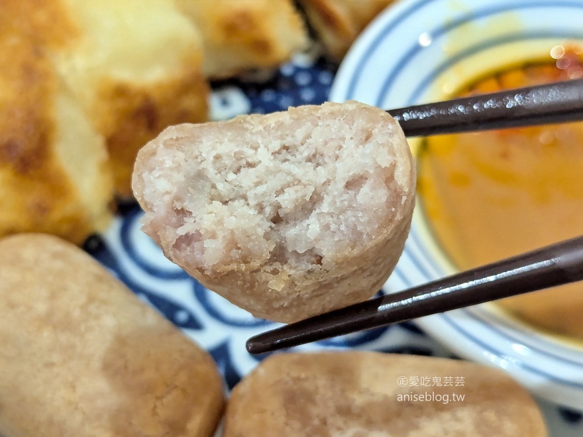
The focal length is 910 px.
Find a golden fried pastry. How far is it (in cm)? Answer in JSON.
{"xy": [75, 371], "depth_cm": 13.3}
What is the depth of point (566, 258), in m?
0.109
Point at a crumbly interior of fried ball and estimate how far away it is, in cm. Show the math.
Position in the image: (273, 190)
Edge pixels: (148, 208), (393, 172)
Span in pixels = √((393 − 148)² + (208 − 172)²) = 248 px
Physical span ≈ 2.9 cm
Depth = focal length × physical span / span in pixels = 910 × 2.9 / 248 = 10.6 cm
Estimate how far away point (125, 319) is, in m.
0.140
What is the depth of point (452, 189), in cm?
16.4
